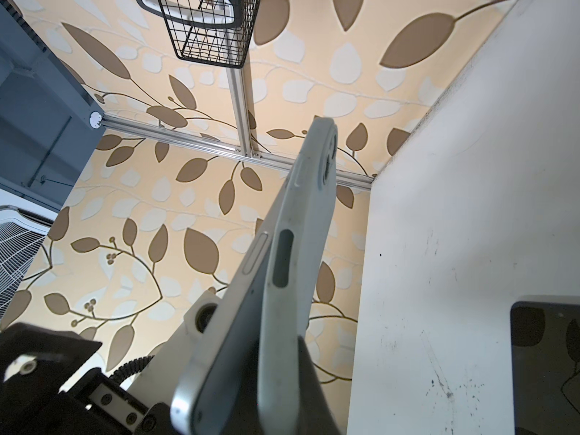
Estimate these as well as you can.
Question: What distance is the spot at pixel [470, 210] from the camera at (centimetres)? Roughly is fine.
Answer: Its depth is about 32 cm.

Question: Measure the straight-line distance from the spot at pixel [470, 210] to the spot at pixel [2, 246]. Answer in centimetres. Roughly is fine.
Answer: They're about 220 cm apart.

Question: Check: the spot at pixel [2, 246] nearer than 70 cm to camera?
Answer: No.

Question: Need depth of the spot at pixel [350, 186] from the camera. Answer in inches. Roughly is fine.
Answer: It's 32 in away.

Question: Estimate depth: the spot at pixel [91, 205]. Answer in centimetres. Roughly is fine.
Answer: About 71 cm from the camera.

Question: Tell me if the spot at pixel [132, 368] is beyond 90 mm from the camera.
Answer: Yes.

